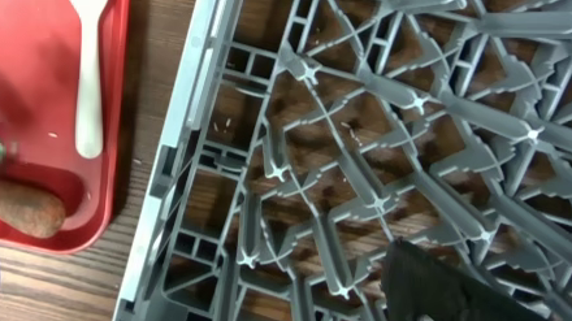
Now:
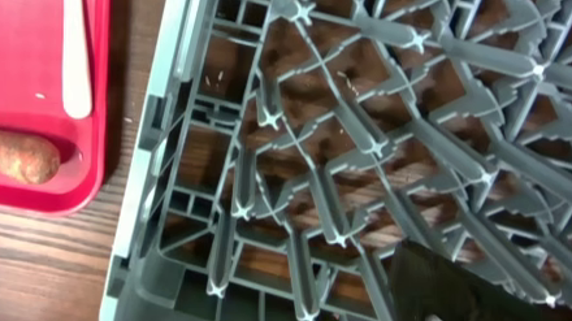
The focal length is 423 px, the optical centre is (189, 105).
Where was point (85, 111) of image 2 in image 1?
[96, 151]
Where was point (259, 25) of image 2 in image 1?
[267, 77]
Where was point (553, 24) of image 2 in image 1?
[547, 85]
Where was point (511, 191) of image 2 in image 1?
[513, 245]
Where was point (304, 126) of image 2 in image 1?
[309, 174]
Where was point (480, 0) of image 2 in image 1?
[477, 60]
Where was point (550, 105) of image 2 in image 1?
[548, 163]
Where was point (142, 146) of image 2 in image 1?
[153, 192]
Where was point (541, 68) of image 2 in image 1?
[535, 132]
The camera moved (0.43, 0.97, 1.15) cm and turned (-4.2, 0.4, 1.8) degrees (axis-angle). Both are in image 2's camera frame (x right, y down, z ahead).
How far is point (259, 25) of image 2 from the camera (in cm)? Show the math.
Same point in image 1: (267, 77)
Lens distortion: small
Without the rotation = (267, 77) rotated by (4.2, -0.4, -1.8) degrees = (263, 43)
Parallax in y = 43 - 25 = 18 px
Pixels from centre = 43 - 105 = -62 px
Depth = (focal length * move down - pixels from centre * move ahead) / parallax = (423 * 0.97 - (-62) * 1.15) / 18 = (410.31 - (-71.3)) / 18 = 481.61 / 18 = 26.8 cm
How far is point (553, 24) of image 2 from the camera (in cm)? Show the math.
Same point in image 1: (547, 85)
Lens distortion: too large to triangulate
Depth by eye ~ 24.5 cm
